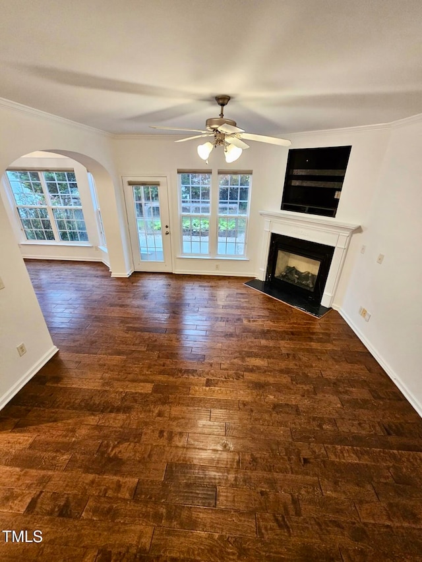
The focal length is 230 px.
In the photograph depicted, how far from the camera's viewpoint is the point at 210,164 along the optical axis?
13.1 feet

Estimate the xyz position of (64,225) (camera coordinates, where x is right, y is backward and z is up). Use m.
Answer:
(-3.39, -5.27, 1.28)

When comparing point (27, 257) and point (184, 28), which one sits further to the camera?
point (27, 257)

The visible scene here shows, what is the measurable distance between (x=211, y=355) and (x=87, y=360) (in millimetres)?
1419

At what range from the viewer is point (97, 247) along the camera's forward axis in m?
5.29

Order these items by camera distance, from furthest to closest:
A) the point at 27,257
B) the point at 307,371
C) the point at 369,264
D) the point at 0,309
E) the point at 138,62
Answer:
the point at 27,257 > the point at 369,264 > the point at 307,371 > the point at 0,309 > the point at 138,62

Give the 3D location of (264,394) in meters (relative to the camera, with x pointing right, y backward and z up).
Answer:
(0.52, -2.23, -1.11)

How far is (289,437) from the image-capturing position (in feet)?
6.15

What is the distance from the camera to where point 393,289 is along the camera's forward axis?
8.21 ft

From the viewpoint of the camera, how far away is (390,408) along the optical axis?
213 centimetres

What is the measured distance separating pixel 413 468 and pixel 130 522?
2.01 meters

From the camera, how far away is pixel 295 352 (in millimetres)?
2754

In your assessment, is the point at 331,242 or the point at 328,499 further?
the point at 331,242

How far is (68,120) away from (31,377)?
300 centimetres

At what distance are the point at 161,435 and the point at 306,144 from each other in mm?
4054

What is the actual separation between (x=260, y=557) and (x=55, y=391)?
2085 mm

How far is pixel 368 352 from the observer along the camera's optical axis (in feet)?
9.14

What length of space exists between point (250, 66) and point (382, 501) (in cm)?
290

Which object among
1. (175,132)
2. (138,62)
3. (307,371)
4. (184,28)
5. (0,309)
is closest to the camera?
(184,28)

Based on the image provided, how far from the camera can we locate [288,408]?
211cm

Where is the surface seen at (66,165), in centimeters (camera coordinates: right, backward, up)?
(-293, -465, 236)

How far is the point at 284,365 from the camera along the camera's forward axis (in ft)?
8.43
